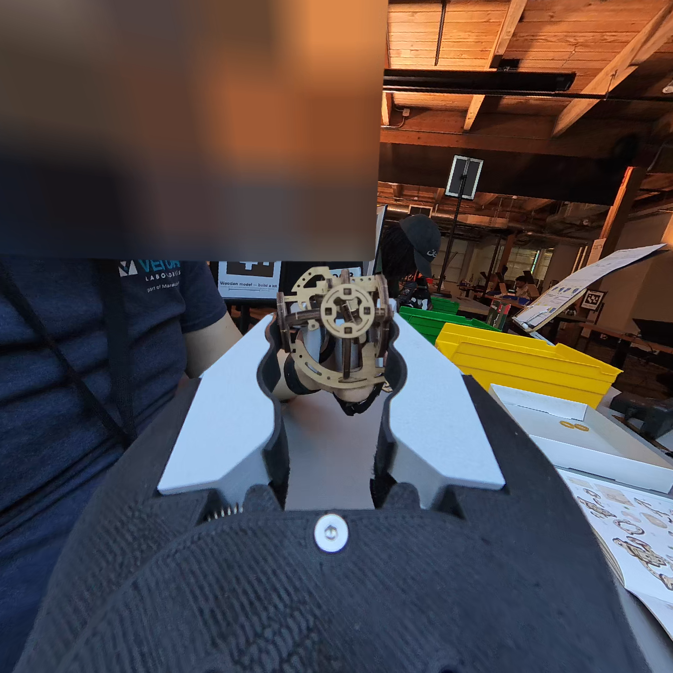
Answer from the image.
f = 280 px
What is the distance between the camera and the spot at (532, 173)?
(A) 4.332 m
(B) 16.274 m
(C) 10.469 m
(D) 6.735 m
(A) 4.332 m
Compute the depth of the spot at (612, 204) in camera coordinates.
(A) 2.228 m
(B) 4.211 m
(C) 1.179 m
(B) 4.211 m
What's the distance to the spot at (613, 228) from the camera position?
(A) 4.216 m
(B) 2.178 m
(A) 4.216 m
